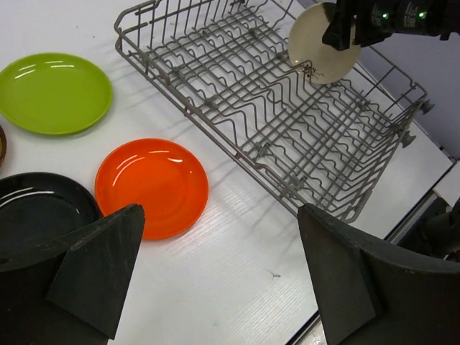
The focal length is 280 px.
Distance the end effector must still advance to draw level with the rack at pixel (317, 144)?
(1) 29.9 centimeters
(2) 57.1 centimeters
(1)
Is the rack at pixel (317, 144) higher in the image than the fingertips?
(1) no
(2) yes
(2)
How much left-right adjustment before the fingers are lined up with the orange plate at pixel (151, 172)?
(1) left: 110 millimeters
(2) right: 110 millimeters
(1)
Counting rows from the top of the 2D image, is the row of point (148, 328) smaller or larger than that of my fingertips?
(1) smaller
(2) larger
(2)
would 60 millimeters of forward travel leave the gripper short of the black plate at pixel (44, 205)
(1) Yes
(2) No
(1)
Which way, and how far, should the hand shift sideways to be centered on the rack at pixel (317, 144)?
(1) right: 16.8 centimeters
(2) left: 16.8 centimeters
(1)
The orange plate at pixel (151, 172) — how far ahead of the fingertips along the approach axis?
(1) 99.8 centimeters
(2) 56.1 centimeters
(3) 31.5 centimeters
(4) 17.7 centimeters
(4)
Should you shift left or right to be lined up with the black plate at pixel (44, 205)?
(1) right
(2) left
(2)
